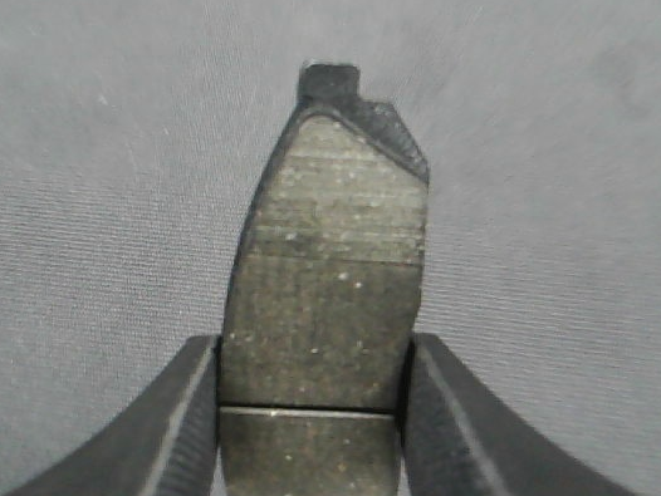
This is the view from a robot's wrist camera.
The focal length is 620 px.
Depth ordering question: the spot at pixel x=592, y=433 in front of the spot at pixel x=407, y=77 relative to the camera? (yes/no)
Yes

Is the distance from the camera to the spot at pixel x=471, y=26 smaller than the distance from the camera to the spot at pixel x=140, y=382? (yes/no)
No

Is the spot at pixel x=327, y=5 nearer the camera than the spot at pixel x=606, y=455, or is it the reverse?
spot at pixel x=606, y=455

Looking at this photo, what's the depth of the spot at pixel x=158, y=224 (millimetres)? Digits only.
307

